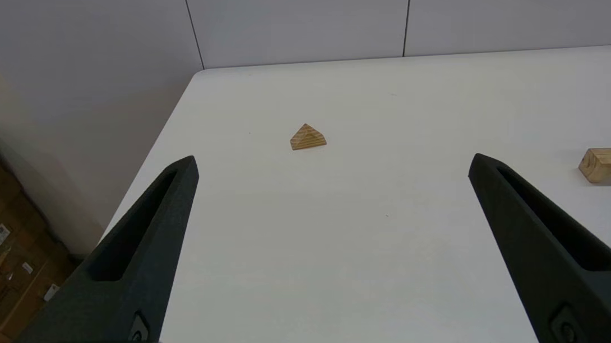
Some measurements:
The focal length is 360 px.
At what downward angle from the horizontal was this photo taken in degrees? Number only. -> 40
